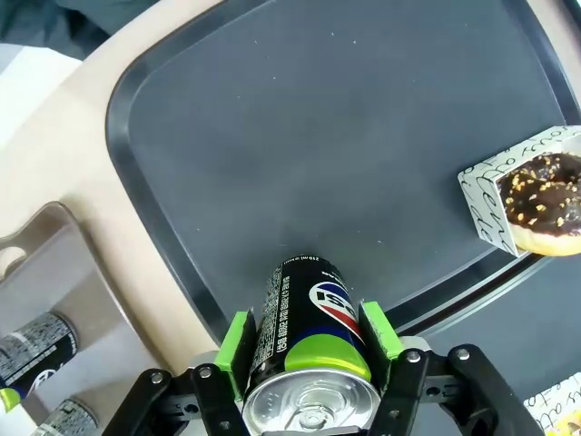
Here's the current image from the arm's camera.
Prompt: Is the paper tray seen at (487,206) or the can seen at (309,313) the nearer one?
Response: The can.

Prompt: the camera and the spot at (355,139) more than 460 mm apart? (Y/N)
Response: N.

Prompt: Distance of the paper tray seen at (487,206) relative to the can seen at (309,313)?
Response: ~13.8 cm.

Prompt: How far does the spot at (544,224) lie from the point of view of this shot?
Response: ~13.6 cm.

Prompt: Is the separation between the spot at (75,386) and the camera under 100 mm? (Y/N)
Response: N.

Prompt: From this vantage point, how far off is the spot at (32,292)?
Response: ~25.2 cm.

